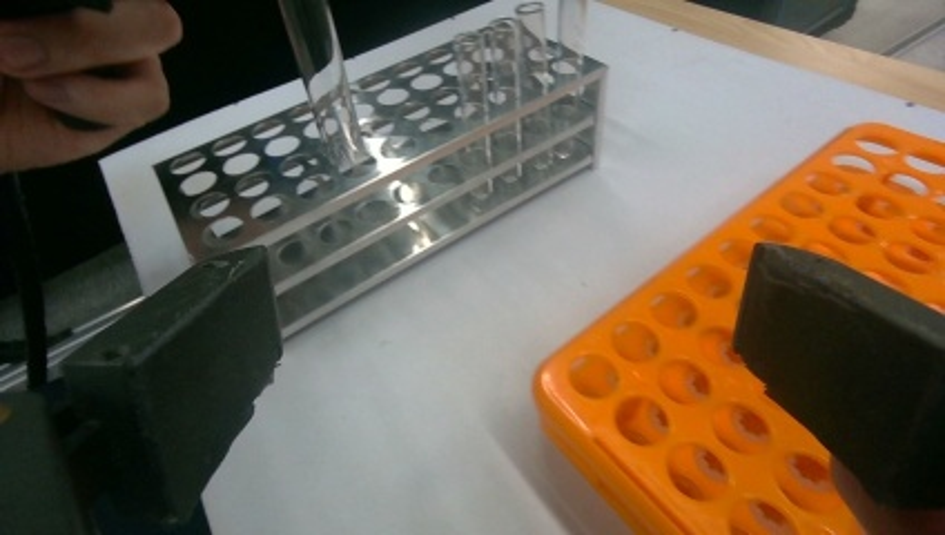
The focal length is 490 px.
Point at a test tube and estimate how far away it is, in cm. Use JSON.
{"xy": [310, 32], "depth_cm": 20.0}
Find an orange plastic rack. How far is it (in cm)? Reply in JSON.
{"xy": [689, 451], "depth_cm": 15.8}
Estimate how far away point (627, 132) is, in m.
0.36
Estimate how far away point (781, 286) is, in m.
0.07
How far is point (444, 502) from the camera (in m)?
0.20
